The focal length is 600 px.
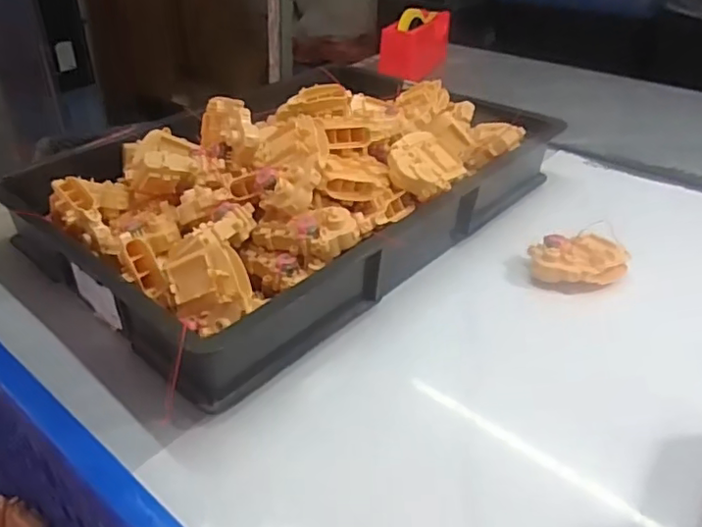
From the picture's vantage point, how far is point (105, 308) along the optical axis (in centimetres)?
57.5

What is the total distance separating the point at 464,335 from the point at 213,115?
357mm

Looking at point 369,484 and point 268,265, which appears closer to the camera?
point 369,484

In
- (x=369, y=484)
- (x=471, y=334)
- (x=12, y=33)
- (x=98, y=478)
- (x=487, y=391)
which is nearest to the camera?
(x=98, y=478)

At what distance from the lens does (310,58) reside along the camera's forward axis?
2431 millimetres

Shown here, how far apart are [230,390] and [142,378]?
0.279 ft

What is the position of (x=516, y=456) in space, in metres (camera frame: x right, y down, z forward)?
(0.128, 0.151, 0.481)

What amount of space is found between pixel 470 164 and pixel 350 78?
0.327 m

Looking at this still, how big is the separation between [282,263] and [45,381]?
0.752 feet

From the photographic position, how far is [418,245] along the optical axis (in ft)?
2.111

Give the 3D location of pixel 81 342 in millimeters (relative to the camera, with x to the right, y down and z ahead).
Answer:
(-256, 76, 551)

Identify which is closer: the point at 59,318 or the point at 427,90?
the point at 59,318

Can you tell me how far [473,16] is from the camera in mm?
2289

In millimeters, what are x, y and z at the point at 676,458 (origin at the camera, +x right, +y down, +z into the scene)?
(254, 153, 495)

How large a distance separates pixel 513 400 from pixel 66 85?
2004 mm

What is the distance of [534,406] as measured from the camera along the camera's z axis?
54.0 centimetres

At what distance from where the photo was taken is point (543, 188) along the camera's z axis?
32.82 inches

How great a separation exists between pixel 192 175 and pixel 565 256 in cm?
39.8

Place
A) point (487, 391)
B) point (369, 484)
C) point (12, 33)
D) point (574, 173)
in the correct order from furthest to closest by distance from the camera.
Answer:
point (12, 33)
point (574, 173)
point (487, 391)
point (369, 484)

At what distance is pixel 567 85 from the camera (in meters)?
1.164

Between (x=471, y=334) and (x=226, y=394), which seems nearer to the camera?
(x=226, y=394)

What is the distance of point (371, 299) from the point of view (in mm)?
599

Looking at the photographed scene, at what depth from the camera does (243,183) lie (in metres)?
0.588
